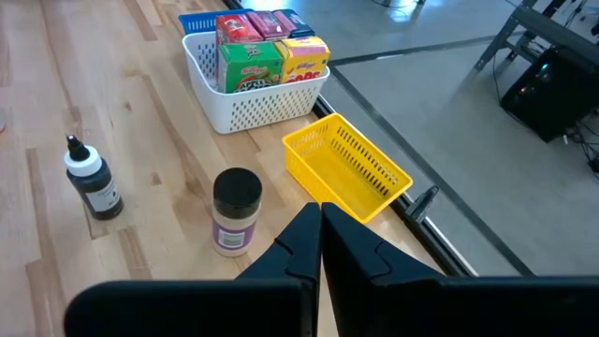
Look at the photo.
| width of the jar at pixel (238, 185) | 4.3 cm |
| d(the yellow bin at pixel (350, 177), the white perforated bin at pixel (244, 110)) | 18.0 cm |
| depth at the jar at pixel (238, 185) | 28.1 cm |
